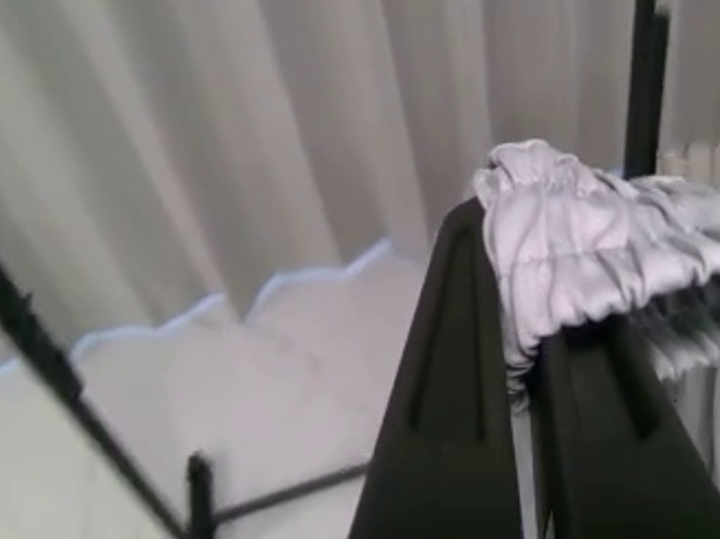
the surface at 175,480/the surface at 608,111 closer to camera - The surface at 175,480.
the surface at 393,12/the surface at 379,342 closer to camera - The surface at 393,12.
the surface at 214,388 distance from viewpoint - 1.44 meters.
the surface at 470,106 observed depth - 1.39 meters.
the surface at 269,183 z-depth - 1.45 meters.
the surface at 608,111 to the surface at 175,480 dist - 1.14 meters.
